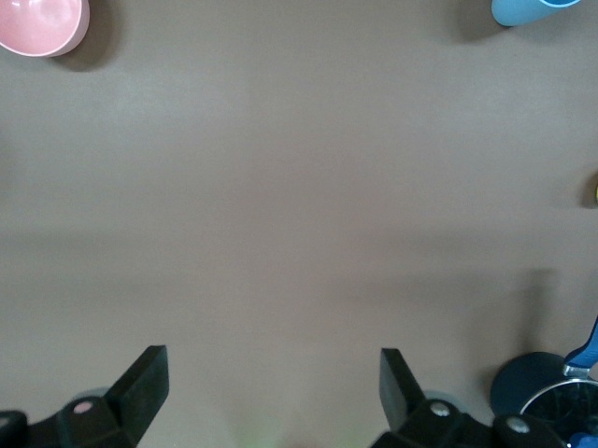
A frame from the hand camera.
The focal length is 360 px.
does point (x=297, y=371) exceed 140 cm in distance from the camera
nope
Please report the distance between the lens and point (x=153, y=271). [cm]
57.1
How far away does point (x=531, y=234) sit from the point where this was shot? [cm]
55.9
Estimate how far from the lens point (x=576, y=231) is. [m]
0.558
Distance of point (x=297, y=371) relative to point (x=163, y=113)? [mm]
463
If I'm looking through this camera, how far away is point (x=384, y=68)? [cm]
50.8
